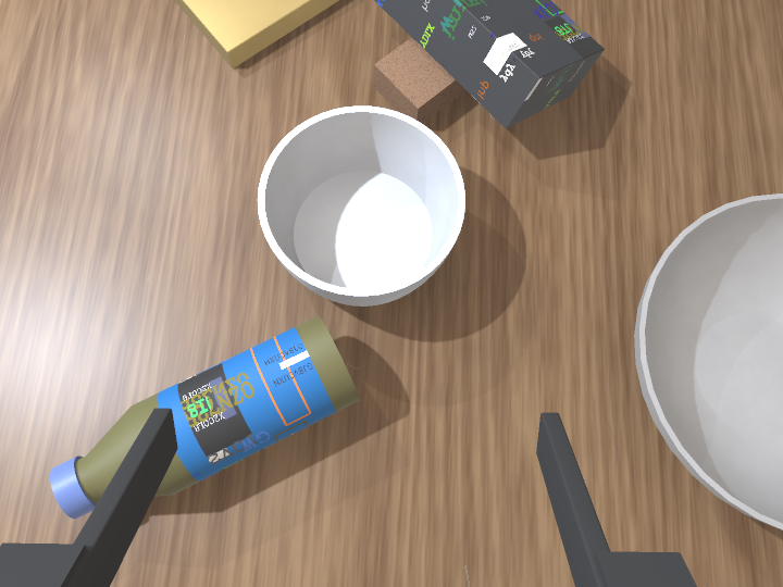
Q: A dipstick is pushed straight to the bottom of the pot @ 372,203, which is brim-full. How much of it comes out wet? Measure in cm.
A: approximately 6 centimetres
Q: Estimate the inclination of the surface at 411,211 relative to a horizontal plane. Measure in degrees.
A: approximately 0 deg
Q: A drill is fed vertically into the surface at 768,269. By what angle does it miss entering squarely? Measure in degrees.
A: approximately 39 deg
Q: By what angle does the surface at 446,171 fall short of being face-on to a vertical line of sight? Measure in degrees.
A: approximately 84 deg
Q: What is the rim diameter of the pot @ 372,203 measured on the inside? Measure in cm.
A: approximately 11 centimetres
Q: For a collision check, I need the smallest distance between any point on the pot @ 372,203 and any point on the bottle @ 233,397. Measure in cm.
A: approximately 1 centimetre
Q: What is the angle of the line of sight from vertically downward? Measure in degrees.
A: approximately 17 deg
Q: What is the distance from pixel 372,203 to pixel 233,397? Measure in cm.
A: approximately 16 centimetres
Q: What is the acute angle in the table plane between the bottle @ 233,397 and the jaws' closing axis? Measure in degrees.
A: approximately 28 deg
